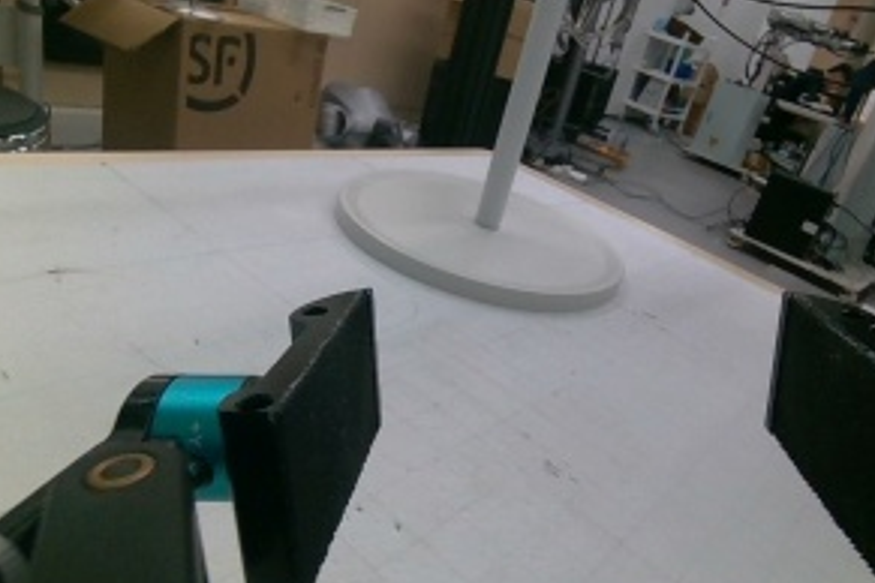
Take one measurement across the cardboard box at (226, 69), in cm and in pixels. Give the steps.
Physical size ≈ 55.8 cm
Opposite edges: (103, 69), (320, 69)
Size in the image = 320 - 103 = 217 px
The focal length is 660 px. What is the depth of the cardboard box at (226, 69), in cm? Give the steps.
Distance from the camera = focal length · physical size / size in the image = 660 · 55.8 / 217 = 169.7 cm
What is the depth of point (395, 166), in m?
0.577
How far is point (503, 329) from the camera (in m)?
0.362
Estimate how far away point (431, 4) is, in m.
3.212
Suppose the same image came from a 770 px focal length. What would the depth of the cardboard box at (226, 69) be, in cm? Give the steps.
Distance from the camera = focal length · physical size / size in the image = 770 · 55.8 / 217 = 198.0 cm
